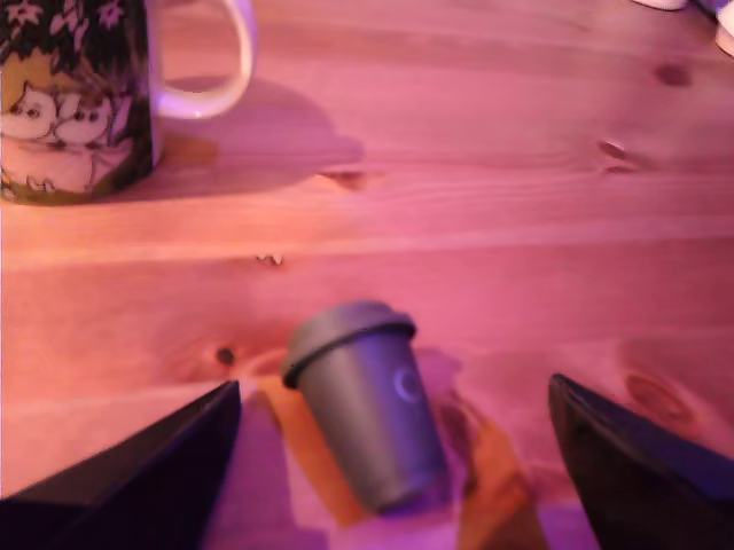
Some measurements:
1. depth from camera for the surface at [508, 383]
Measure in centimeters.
15.5
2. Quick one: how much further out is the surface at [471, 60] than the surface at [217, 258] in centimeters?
13.8
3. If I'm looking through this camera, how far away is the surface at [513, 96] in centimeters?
28.3
